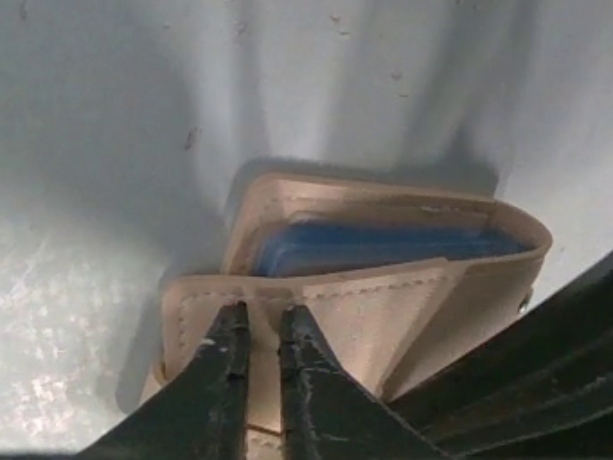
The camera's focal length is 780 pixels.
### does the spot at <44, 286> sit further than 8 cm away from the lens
Yes

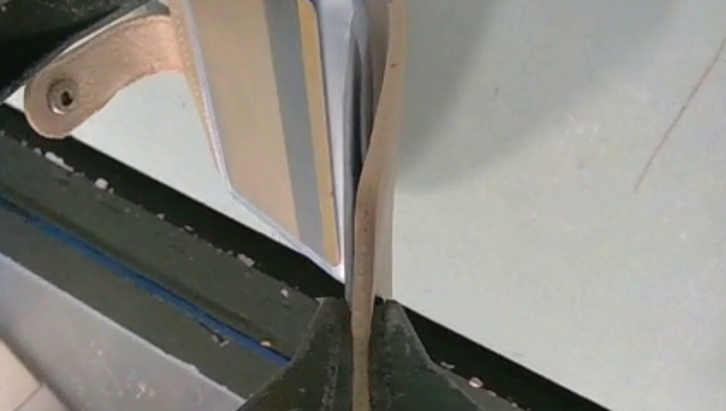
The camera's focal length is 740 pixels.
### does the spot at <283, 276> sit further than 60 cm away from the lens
No

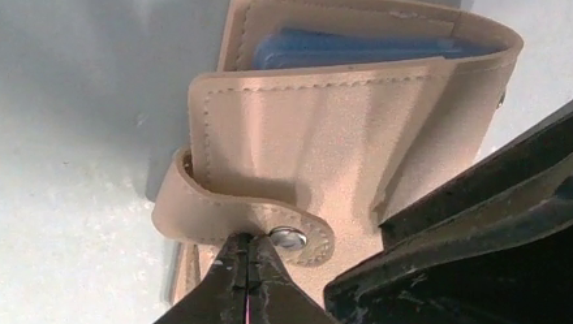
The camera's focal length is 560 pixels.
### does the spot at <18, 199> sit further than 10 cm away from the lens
Yes

